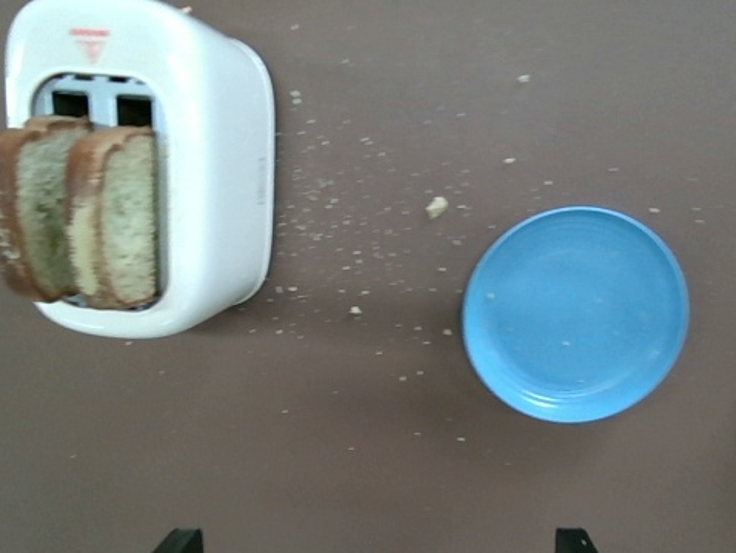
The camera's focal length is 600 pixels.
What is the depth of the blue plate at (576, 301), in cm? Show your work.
Real span ≈ 19.8 cm
Edge pixels: (464, 315), (687, 315)
Span in the image = 687 − 464 = 223 px
Distance = focal length × real span ÷ span in the image = 600 × 19.8 ÷ 223 = 53.3 cm
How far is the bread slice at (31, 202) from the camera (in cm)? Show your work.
Real span ≈ 10.2 cm
Edge pixels: (22, 293), (41, 118)
Span in the image = √((41 − 22)² + (293 − 118)²) = 176 px
Distance = focal length × real span ÷ span in the image = 600 × 10.2 ÷ 176 = 34.8 cm
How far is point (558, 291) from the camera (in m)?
0.545
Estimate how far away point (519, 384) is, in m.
0.561
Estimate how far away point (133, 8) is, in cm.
36.1
